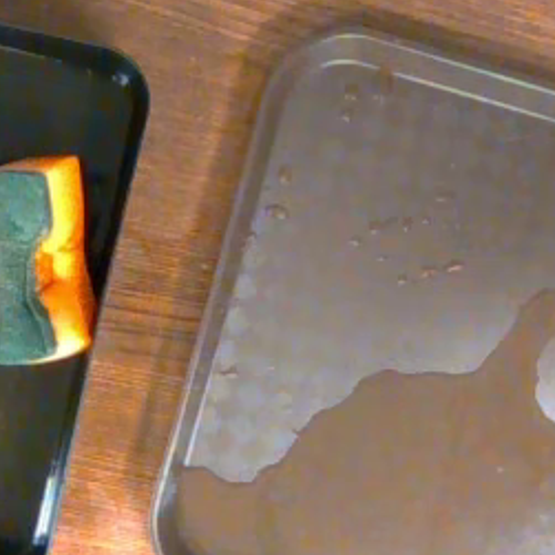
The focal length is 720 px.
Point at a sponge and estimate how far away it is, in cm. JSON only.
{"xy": [23, 200], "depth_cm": 32.4}
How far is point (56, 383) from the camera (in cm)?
36.5
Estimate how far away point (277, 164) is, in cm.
37.2
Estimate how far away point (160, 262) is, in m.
0.37
